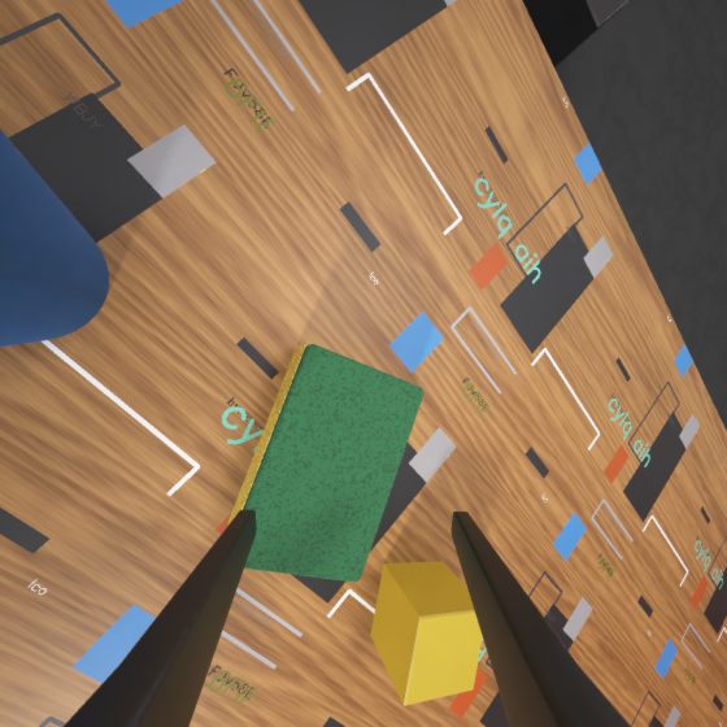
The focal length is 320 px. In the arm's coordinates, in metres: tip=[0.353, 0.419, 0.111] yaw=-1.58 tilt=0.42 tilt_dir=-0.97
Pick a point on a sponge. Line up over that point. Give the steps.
Sponge: at (326, 465)
Spot straight below the gripper: (324, 476)
Offset right in the image ≈ 0.001 m
Offset up in the image ≈ 0.005 m
Image right, in the arm's axes = (cos(yaw), sin(yaw)) = (cos(-1.58), sin(-1.58)) = (-0.009, -1.000)
Image up, in the arm's axes = (-sin(yaw), cos(yaw)) = (1.000, -0.009)
Move = offset right · image right + offset up · image up = 0.001 · (-0.009, -1.000) + 0.005 · (1.000, -0.009) = (0.005, -0.001) m
New position = tip + move = (0.353, 0.419) + (0.005, -0.001) = (0.358, 0.418) m
Length of the move = √(0.005² + (-0.001)²) = 0.005 m
Lined up before the move (within 0.02 m)? 0.005 < 0.02, so yes
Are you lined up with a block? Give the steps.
Block: at (426, 631)
Spot straight below the gripper: (324, 476)
Offset right in the image ≈ 0.050 m
Offset up in the image ≈ -0.080 m
Image right, in the arm's axes = (cos(yaw), sin(yaw)) = (cos(-1.58), sin(-1.58)) = (-0.009, -1.000)
Image up, in the arm's axes = (-sin(yaw), cos(yaw)) = (1.000, -0.009)
Move = offset right · image right + offset up · image up = 0.050 · (-0.009, -1.000) + (-0.080) · (1.000, -0.009) = (-0.080, -0.049) m
New position = tip + move = (0.353, 0.419) + (-0.080, -0.049) = (0.273, 0.370) m
Length of the move = √((-0.080)² + (-0.049)²) = 0.094 m
Lined up (within 0.02 m)? 0.094 ≥ 0.02, so no
